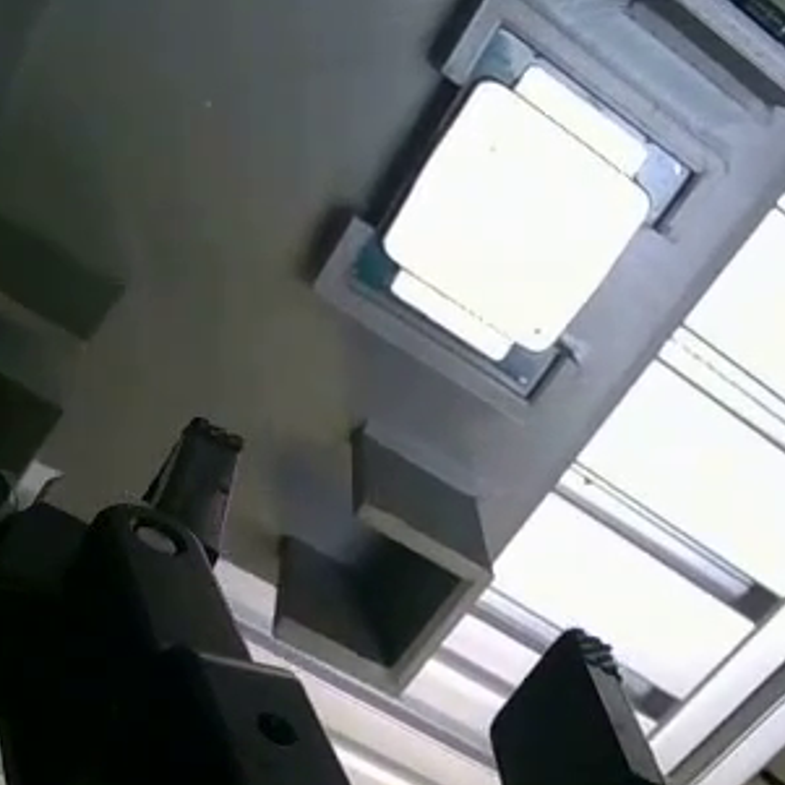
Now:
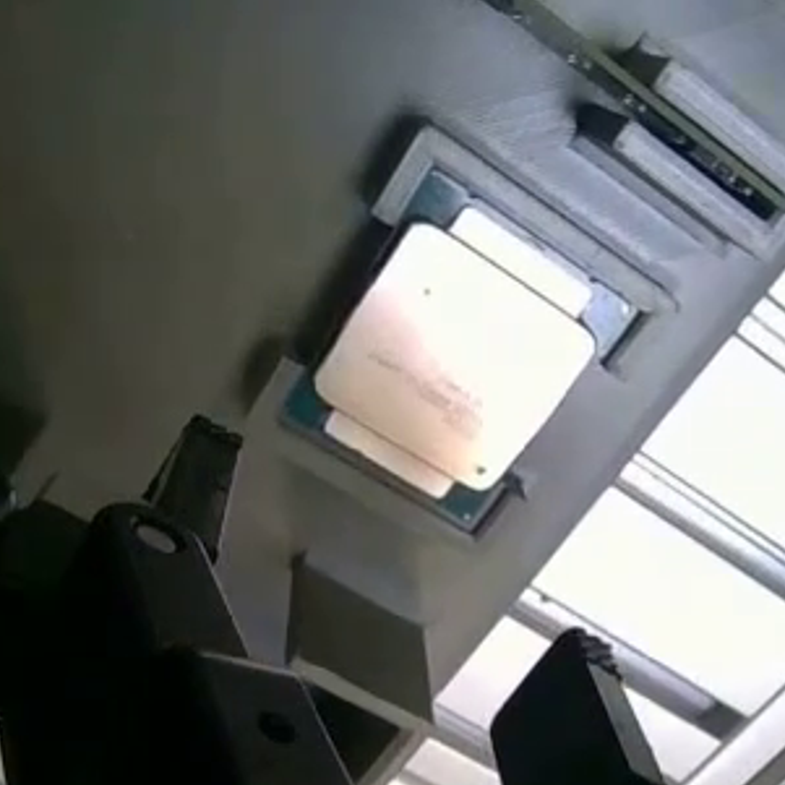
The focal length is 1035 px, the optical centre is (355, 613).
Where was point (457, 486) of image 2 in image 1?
[515, 347]
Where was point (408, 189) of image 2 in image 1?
[476, 48]
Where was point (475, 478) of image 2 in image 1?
[532, 339]
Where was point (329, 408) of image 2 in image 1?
[396, 267]
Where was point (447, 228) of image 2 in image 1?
[513, 86]
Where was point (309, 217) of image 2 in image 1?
[379, 84]
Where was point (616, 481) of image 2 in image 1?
[660, 353]
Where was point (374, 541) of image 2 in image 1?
[431, 411]
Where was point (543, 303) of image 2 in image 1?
[601, 163]
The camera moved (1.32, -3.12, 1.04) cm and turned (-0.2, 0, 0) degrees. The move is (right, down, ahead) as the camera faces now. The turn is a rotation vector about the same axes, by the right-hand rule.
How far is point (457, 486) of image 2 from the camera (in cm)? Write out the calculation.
Same point in image 1: (515, 347)
Lens distortion: small
With the camera's turn undone = (515, 347) rotated by (0.2, 0, 0) degrees = (515, 343)
Shift in y = 343 − 486 = -143 px
Pixels from centre = 343 − 613 = -270 px
Depth = (focal length × move down − pixels from centre × move ahead) / shift = (1035 × (-3.12) − (-270) × 1.04) / (-143) = (-3229.2 − (-280.8)) / (-143) = -2948.4 / (-143) = 20.6 cm
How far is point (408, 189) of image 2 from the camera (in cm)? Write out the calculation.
Same point in image 1: (476, 48)
Lens distortion: small
With the camera's turn undone = (476, 48) rotated by (0.2, 0, 0) degrees = (476, 43)
Shift in y = 43 − 189 = -146 px
Pixels from centre = 43 − 613 = -570 px
Depth = (focal length × move down − pixels from centre × move ahead) / shift = (1035 × (-3.12) − (-570) × 1.04) / (-146) = (-3229.2 − (-592.8)) / (-146) = -2636.4 / (-146) = 18.1 cm
